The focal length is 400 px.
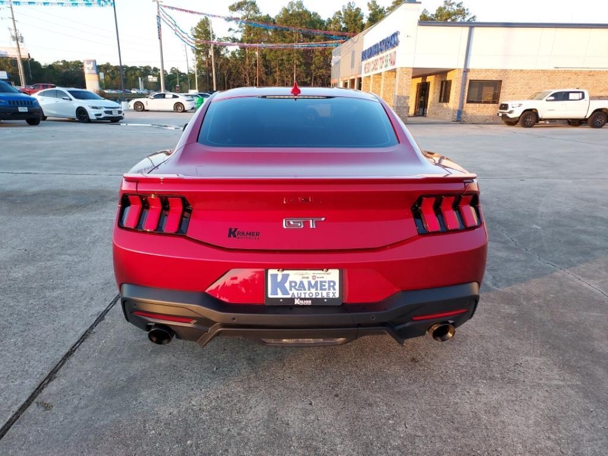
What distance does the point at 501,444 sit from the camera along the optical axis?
6.09ft

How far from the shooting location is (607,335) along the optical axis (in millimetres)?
2730

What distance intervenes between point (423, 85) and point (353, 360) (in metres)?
33.7

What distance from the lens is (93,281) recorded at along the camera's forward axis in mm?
3379

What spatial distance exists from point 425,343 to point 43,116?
22.1 metres

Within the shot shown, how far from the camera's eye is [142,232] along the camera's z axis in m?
1.95

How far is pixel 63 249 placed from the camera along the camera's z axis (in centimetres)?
403

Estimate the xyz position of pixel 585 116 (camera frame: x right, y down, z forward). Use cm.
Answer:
(1404, -558, 2012)

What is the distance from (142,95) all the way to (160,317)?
76.9m

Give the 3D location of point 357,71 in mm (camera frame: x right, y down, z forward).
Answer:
(4991, -14694, 37938)

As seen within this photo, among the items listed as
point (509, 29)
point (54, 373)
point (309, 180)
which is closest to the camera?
point (309, 180)

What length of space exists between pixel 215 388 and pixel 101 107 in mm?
19717

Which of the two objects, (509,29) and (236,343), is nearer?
(236,343)

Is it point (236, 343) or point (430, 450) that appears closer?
point (430, 450)

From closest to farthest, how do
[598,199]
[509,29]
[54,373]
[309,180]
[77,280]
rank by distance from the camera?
[309,180]
[54,373]
[77,280]
[598,199]
[509,29]

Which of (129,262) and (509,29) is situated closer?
(129,262)

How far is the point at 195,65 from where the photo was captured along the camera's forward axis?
241ft

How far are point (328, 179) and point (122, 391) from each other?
157 cm

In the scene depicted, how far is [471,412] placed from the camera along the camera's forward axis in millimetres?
2045

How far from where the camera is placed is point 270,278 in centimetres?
186

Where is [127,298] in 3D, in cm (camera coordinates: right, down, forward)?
(-86, 35, 197)

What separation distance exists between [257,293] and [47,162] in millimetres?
8677

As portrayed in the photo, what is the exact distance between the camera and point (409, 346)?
8.52ft
